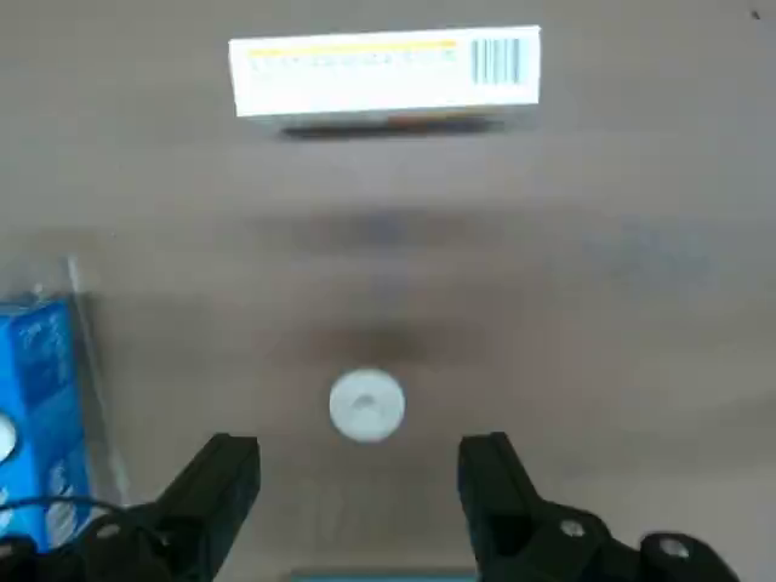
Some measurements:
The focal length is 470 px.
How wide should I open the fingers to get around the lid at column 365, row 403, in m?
0.061 meters

